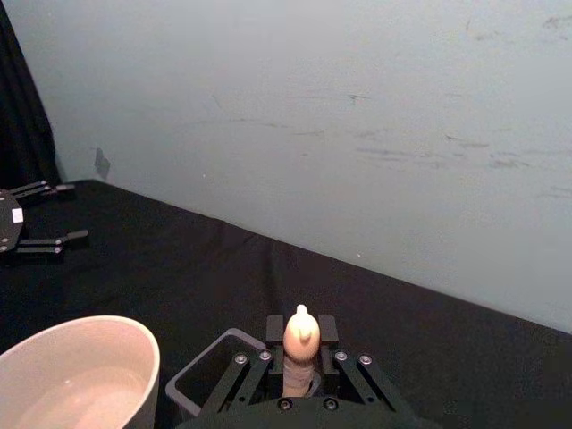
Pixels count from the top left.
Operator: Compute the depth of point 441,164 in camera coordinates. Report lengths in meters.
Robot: ~0.370 m
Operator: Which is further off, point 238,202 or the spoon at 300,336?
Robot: point 238,202
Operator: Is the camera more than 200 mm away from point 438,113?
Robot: yes
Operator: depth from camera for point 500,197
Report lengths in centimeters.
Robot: ~34.9 cm
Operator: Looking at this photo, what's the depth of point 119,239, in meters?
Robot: ~0.572 m
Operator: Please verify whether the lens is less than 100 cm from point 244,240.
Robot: yes
